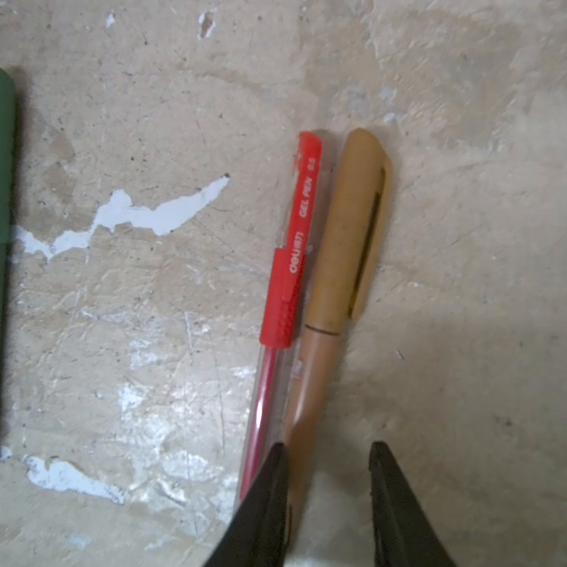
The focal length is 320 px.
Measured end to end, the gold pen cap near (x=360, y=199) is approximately 0.06 m.
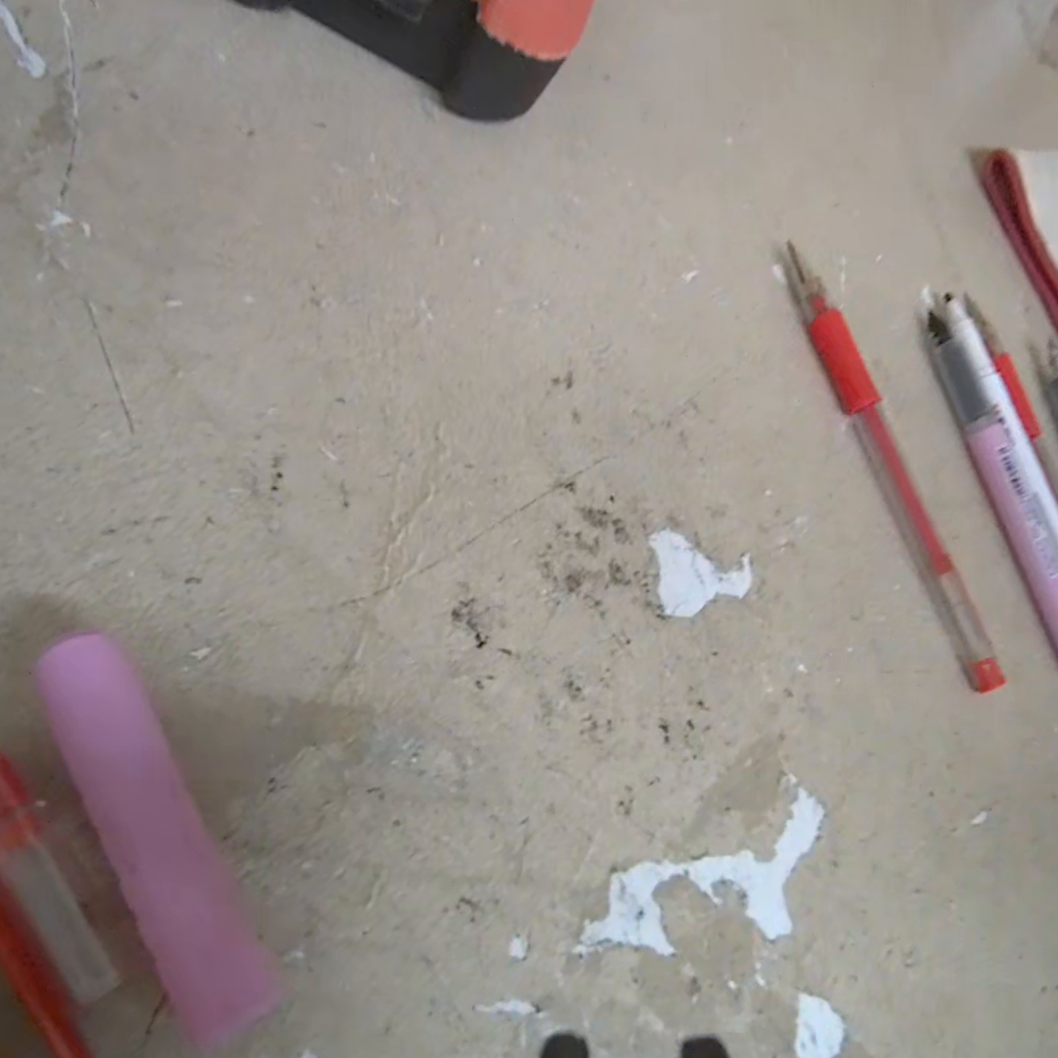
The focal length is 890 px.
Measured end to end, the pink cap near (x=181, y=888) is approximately 0.06 m.
